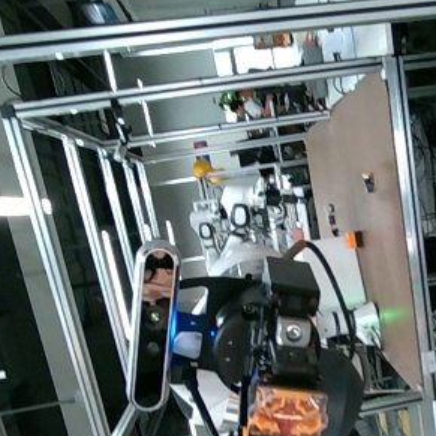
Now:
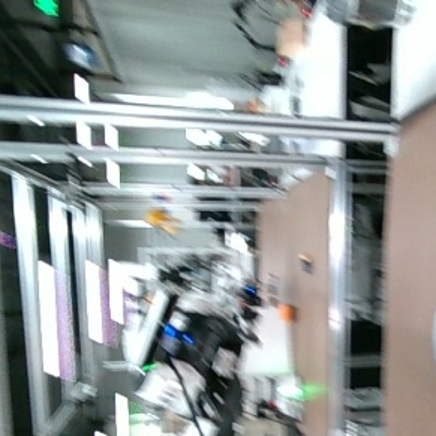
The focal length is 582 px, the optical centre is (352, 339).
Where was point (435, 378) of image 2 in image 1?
out of view
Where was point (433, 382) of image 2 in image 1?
out of view
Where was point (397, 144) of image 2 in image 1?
out of view
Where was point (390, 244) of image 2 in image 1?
out of view
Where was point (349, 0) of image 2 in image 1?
out of view
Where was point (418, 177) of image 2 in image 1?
out of view
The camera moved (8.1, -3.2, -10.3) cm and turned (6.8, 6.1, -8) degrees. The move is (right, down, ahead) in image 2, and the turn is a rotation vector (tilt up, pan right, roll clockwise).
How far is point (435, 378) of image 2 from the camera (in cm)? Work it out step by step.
Same point in image 1: out of view, so can't triangulate
Depth ≈ 121.1 cm
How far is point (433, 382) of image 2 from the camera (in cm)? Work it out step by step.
Same point in image 1: out of view, so can't triangulate
Depth ≈ 122.1 cm
